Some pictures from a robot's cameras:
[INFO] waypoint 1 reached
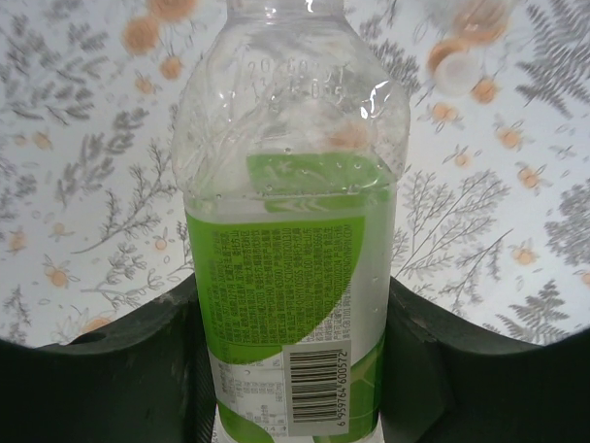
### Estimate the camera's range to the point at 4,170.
It's about 32.0 cm away.

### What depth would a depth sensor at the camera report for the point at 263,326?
Around 9.0 cm.

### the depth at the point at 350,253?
Roughly 8.3 cm from the viewpoint.

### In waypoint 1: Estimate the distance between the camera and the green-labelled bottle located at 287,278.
Its depth is about 8.4 cm.

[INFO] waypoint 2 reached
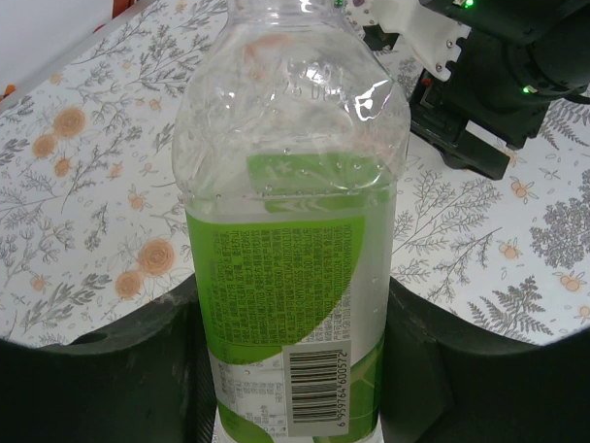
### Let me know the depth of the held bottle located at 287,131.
The depth is 7.8 cm.

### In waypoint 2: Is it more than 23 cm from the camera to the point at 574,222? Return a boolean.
True

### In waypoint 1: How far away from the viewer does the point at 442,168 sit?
30.6 cm.

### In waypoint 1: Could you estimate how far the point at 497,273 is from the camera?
Close to 30.6 cm.

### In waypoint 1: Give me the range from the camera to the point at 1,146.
Maybe 32.0 cm.

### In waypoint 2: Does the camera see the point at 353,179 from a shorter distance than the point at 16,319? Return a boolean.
True

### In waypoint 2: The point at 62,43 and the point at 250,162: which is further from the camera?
My answer is the point at 62,43.

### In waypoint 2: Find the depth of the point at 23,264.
I'd say 42.0 cm.

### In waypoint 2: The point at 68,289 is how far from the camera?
The point at 68,289 sits about 40.9 cm away.

